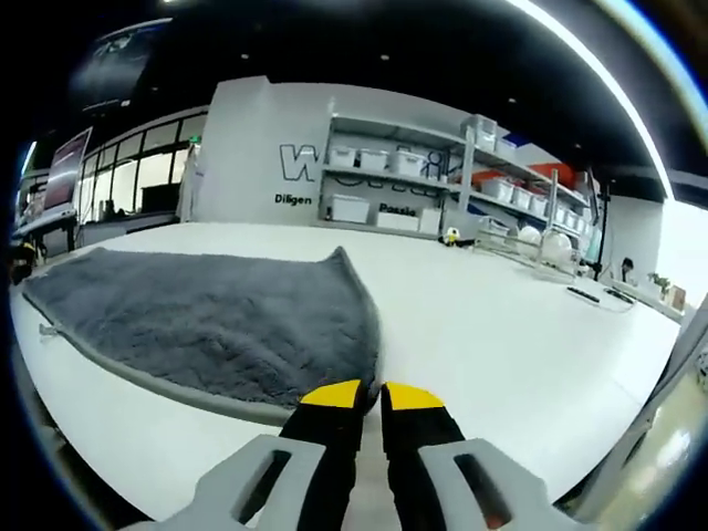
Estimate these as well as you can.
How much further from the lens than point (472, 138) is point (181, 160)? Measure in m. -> 0.50 m
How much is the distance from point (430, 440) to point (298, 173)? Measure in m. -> 2.94 m
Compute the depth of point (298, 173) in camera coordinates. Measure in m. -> 2.55 m
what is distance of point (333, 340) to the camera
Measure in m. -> 0.18 m
